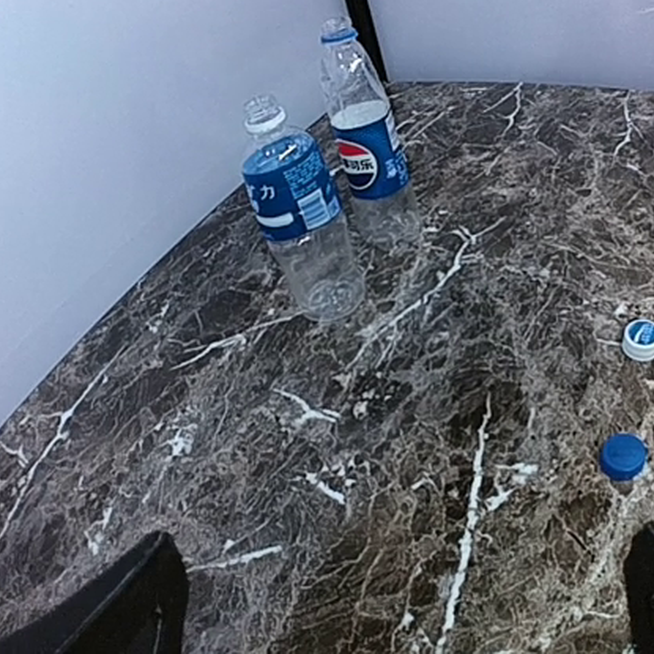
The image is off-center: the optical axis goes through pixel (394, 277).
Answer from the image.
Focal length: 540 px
Report the vector from the camera to the bottle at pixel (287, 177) as three numbers in metres, with axes x forward, y left, z up.
(0.397, 0.080, 0.074)

